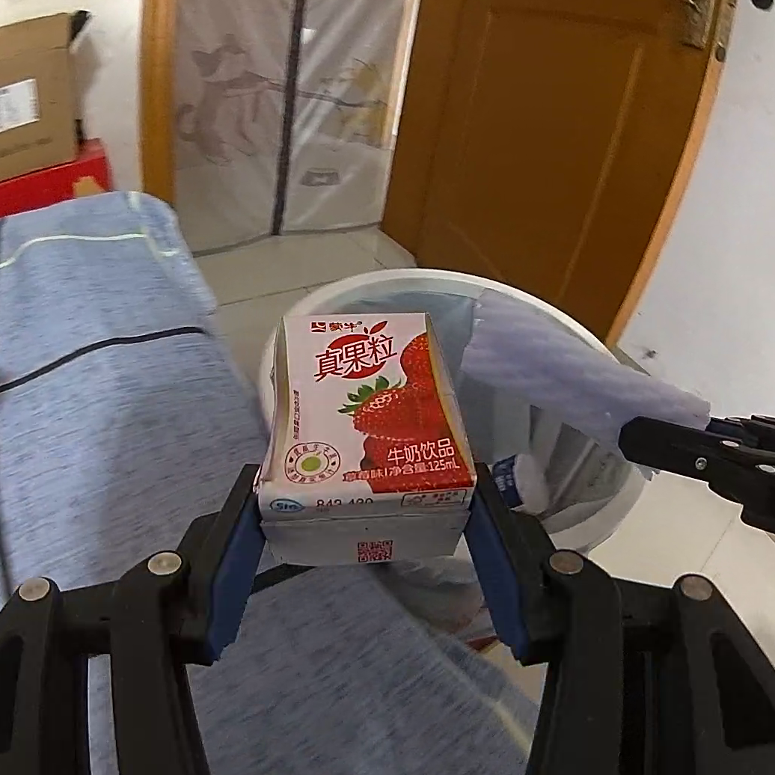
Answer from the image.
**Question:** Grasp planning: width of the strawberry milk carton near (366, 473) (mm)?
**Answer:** Roughly 47 mm.

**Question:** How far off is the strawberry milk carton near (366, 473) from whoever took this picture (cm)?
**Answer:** Somewhere near 10 cm.

